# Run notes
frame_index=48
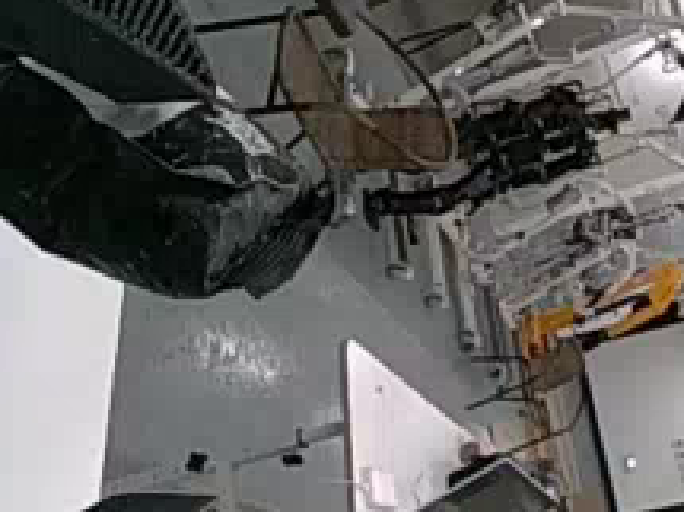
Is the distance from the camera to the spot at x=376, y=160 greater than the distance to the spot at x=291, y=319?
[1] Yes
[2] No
2
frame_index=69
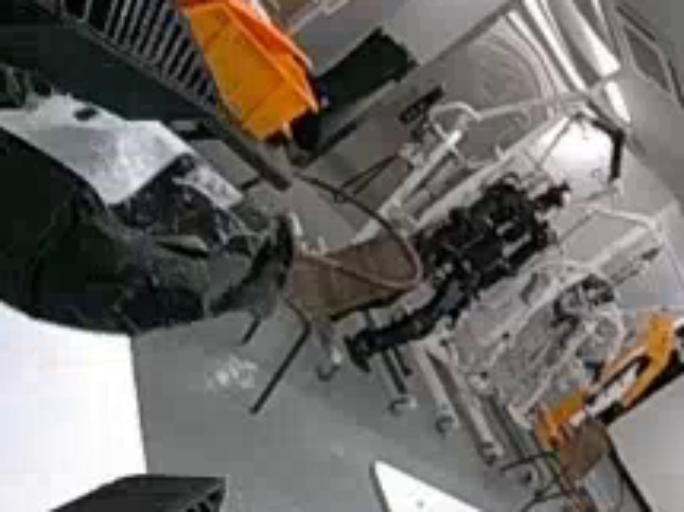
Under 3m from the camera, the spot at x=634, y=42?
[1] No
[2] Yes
1
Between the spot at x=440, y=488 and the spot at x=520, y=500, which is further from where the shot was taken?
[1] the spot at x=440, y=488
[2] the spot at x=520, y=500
2
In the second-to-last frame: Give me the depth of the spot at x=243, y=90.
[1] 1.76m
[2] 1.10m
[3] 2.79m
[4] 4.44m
3
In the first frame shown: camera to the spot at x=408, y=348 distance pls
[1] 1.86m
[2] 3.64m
2
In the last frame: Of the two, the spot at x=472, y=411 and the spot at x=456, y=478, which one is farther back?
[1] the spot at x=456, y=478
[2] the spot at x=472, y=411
2
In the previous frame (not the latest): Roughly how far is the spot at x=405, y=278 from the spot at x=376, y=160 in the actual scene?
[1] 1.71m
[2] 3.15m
1
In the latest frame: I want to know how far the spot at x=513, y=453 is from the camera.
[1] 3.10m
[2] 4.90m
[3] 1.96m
2
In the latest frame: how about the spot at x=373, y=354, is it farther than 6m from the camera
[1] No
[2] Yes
1
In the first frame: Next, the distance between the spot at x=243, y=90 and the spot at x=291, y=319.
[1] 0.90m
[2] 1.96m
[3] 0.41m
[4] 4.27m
1
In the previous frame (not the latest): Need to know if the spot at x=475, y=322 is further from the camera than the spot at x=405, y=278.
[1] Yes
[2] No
1
